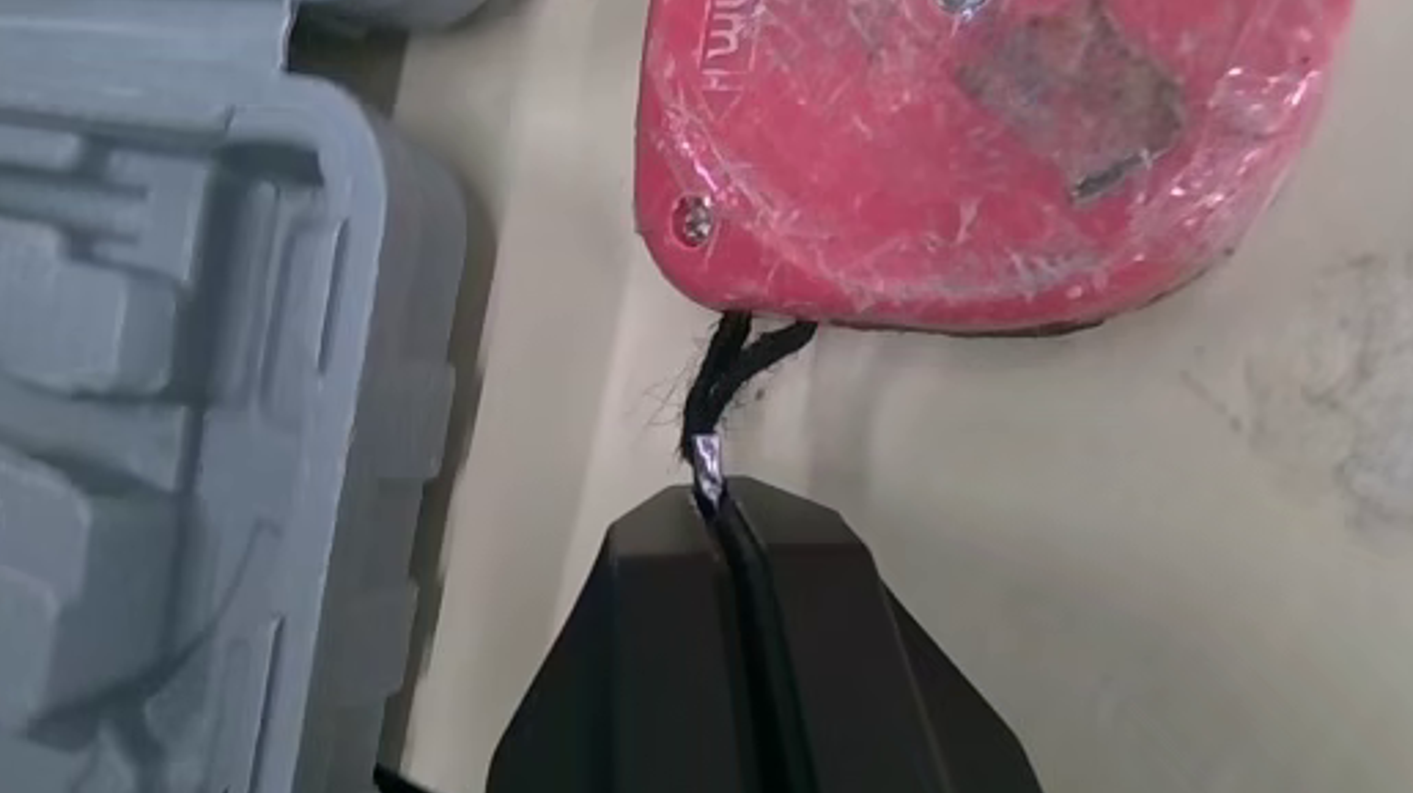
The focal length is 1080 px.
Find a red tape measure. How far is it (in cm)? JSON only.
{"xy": [1011, 26], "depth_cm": 8.6}
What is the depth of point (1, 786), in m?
0.156
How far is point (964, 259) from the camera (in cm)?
8.8
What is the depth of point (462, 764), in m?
0.125
